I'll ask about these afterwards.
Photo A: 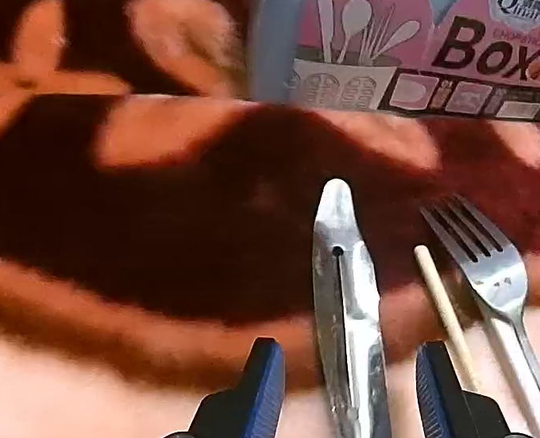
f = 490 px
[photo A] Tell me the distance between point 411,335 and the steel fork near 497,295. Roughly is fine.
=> 32 mm.
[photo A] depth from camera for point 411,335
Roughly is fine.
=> 152 mm.
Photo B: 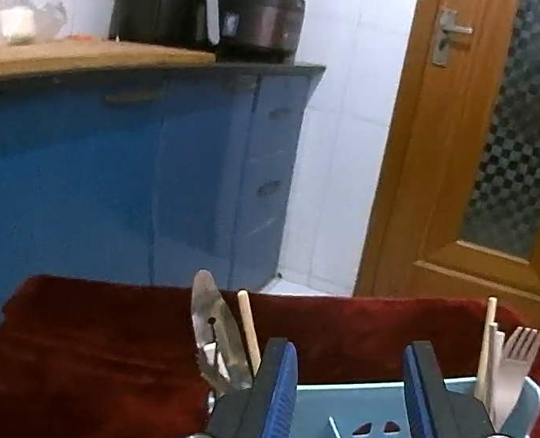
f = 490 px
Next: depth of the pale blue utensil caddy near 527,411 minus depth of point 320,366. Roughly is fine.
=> -170 mm.
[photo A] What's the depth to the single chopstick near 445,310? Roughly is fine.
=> 152 mm.
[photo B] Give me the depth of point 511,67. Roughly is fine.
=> 1306 mm.
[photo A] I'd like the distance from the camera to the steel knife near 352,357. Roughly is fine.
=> 136 mm.
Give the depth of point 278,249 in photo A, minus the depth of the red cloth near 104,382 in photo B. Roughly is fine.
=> -200 mm.
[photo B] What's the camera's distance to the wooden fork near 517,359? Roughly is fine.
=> 259 mm.
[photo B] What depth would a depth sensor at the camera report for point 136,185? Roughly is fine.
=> 917 mm.
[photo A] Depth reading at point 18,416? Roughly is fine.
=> 124 mm.
